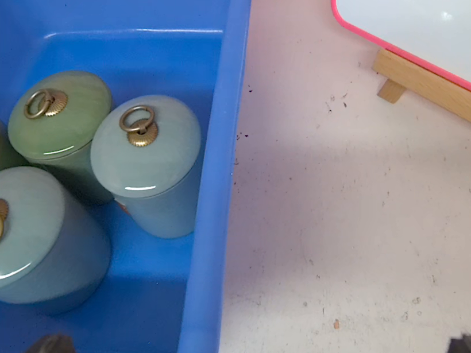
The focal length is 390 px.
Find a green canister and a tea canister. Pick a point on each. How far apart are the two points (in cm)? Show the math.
Green canister: pixel (57, 114), depth ≈ 29.1 cm
Tea canister: pixel (23, 241), depth ≈ 24.4 cm
Difference in the image plane ≈ 7.8 cm
Depth difference = 29.1 - 24.4 = 4.7 cm
Total distance = sqrt(difference in the image plane^2 + depth difference^2) = sqrt(7.8^2 + 4.7^2) = 9.1 cm
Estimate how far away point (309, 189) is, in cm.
35.1
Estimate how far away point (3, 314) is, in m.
0.307
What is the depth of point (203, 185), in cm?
21.8
